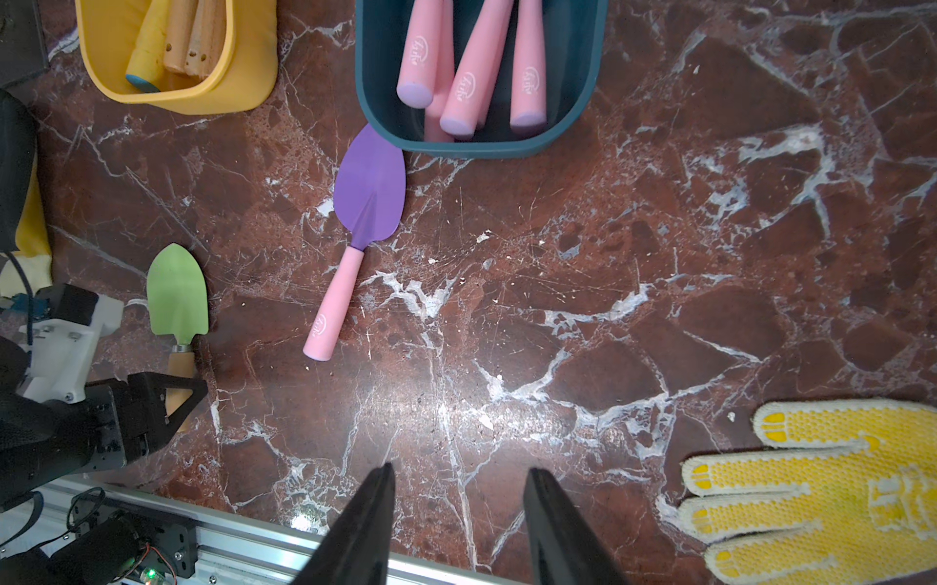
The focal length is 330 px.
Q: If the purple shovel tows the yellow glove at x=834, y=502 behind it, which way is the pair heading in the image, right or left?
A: Left.
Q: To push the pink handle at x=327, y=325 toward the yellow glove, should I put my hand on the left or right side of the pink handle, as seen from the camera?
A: Left.
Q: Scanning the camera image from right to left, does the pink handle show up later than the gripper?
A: Yes.
